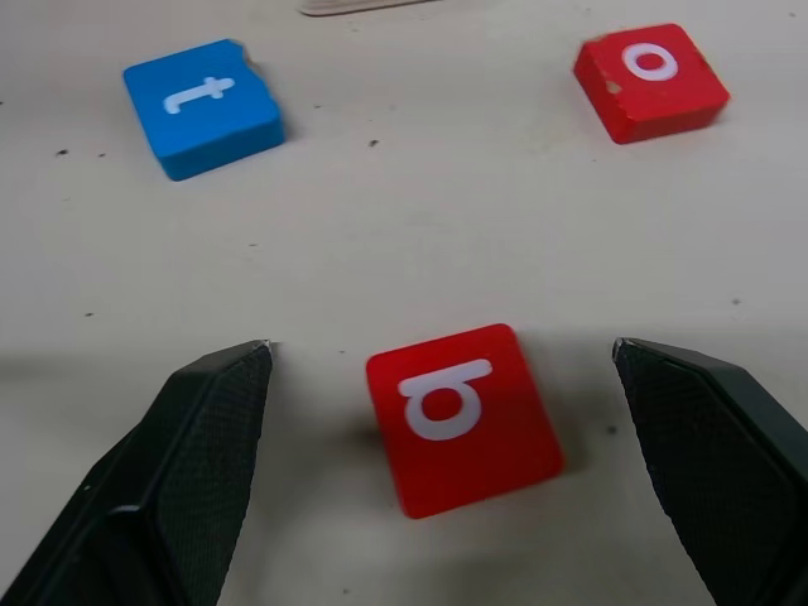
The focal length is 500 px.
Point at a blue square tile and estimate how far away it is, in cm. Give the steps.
Pixel: (208, 114)
Opposite edges: (143, 128), (264, 84)
Size in pixels = sqrt((264 - 143)^2 + (128 - 84)^2) = 129 px
Physical size ≈ 3.1 cm
Distance = focal length * physical size / size in pixels = 500 * 3.1 / 129 = 12.0 cm
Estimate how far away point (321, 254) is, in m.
0.115
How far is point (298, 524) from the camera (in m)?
0.091
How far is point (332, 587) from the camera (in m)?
0.087
